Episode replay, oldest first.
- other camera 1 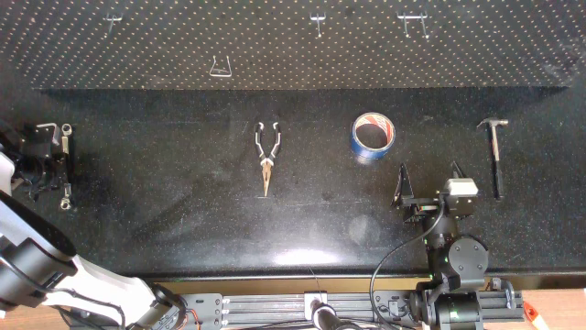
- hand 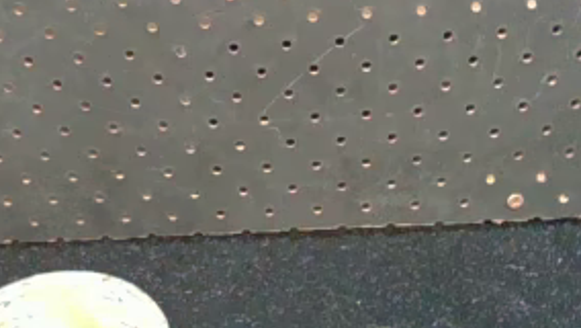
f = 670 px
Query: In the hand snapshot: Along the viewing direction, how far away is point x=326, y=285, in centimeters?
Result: 34.1 cm
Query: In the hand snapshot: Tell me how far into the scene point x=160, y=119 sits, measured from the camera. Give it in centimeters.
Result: 34.6 cm
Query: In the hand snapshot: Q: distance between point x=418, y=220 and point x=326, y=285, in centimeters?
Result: 6.9 cm
